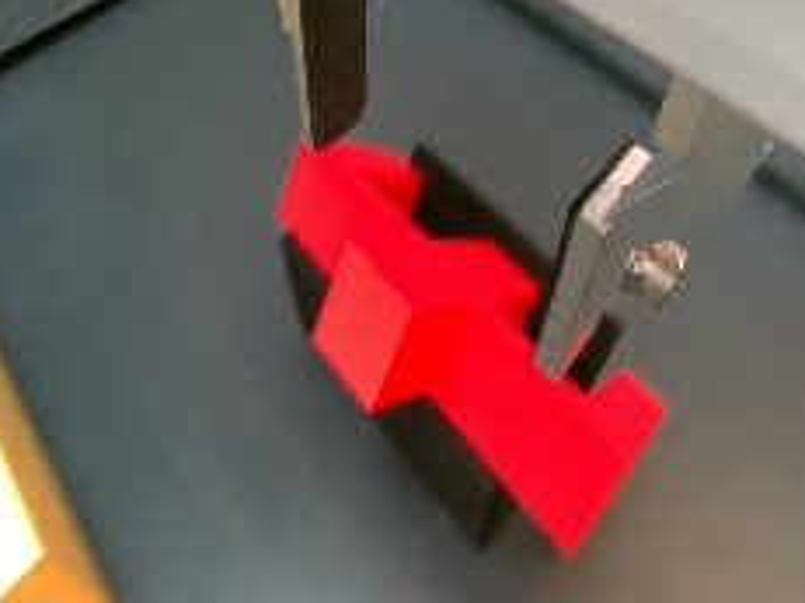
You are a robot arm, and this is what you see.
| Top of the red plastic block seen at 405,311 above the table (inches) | 3.7 |
